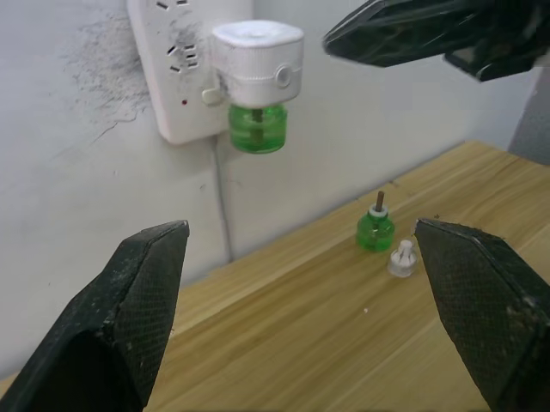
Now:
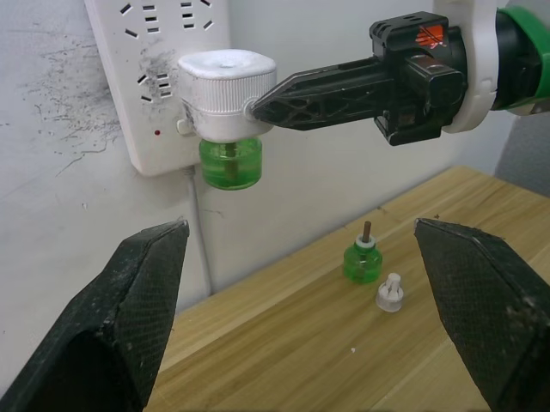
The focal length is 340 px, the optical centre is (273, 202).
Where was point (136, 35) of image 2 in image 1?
[166, 7]
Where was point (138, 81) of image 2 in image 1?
[168, 52]
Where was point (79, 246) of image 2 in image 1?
[112, 211]
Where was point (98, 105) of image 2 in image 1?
[129, 76]
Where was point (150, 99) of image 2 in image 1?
[179, 70]
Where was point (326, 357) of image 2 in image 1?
[341, 317]
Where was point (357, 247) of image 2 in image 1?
[371, 216]
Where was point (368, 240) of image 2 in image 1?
[381, 210]
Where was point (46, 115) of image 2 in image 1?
[83, 85]
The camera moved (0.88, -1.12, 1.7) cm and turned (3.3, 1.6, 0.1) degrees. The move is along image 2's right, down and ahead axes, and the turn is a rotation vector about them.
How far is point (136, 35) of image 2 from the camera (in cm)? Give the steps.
Match in image 1: (166, 7)
Lens distortion: small
With the camera's turn undone = (166, 7) rotated by (-3.3, -1.6, -0.1) degrees = (159, 31)
Parallax in x = 159 − 136 = 23 px
Pixels from centre = 159 − 273 = -114 px
Depth = (focal length × move right − pixels from centre × move ahead) ÷ parallax = (340 × 0.88 − (-114) × 1.7) ÷ 23 = (299.2 − (-193.8)) ÷ 23 = 493 ÷ 23 = 21.4 cm
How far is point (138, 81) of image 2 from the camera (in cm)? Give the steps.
Match in image 1: (168, 52)
Lens distortion: small
With the camera's turn undone = (168, 52) rotated by (-3.3, -1.6, -0.1) degrees = (160, 74)
Parallax in x = 160 − 138 = 22 px
Pixels from centre = 160 − 273 = -113 px
Depth = (focal length × move right − pixels from centre × move ahead) ÷ parallax = (340 × 0.88 − (-113) × 1.7) ÷ 22 = (299.2 − (-192.1)) ÷ 22 = 491.3 ÷ 22 = 22.3 cm
